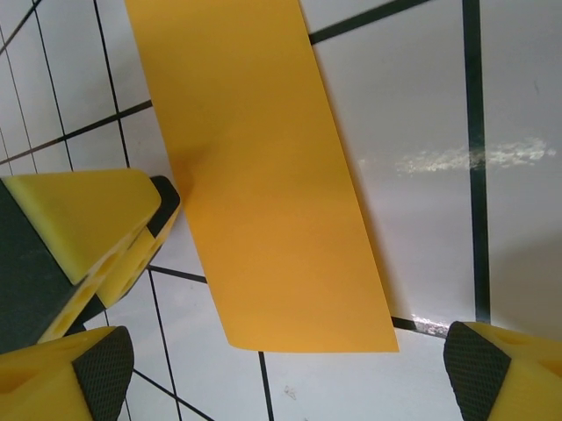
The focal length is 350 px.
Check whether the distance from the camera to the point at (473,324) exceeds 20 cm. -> no
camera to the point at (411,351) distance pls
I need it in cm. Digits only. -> 11.9
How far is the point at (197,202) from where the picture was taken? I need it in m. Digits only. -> 0.181
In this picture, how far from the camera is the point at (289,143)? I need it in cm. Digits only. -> 13.4
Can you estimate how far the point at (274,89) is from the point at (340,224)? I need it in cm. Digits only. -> 5.8
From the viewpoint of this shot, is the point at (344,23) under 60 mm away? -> no
